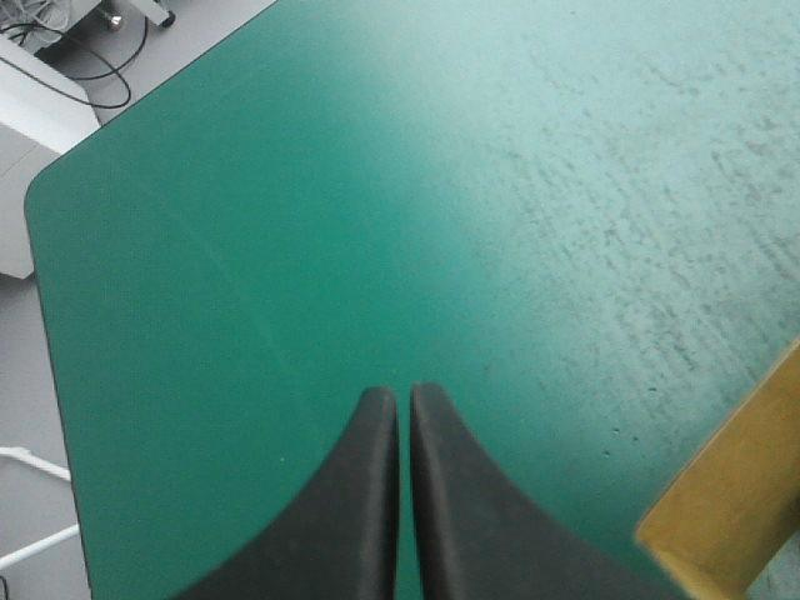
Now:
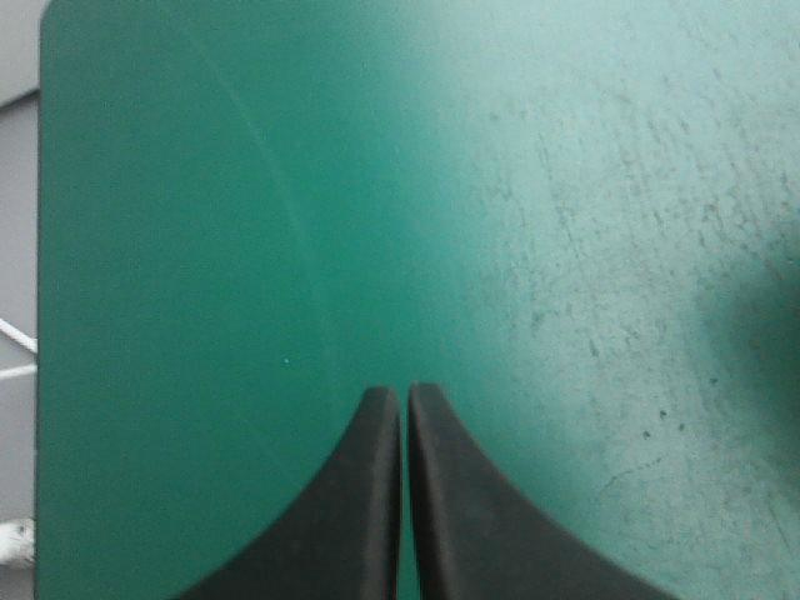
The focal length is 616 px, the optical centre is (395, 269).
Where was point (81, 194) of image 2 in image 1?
[82, 349]
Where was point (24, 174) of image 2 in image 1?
hidden
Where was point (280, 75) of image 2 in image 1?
[228, 205]
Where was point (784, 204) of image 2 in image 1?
[671, 213]
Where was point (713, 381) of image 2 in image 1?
[647, 390]
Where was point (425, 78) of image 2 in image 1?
[347, 177]
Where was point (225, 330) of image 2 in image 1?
[220, 443]
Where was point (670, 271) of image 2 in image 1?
[588, 298]
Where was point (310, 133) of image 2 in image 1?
[261, 248]
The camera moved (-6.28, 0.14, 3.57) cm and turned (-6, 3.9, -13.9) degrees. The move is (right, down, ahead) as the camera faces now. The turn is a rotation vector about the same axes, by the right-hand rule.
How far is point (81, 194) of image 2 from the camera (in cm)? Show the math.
In image 1: (82, 349)
Lens distortion: small
Without the rotation = (82, 349) rotated by (6, -3.9, 13.9) degrees = (26, 201)
Parallax in x = 26 − 81 = -55 px
Pixels from centre = 26 − 395 = -369 px
Depth = (focal length × move right − pixels from centre × move ahead) ÷ parallax = (616 × (-6.28) − (-369) × 3.57) ÷ (-55) = (-3868.48 − (-1317.33)) ÷ (-55) = -2551.15 ÷ (-55) = 46.4 cm
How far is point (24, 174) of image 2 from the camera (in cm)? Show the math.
In image 1: hidden, so can't triangulate
Estimated depth ≈ 159.8 cm
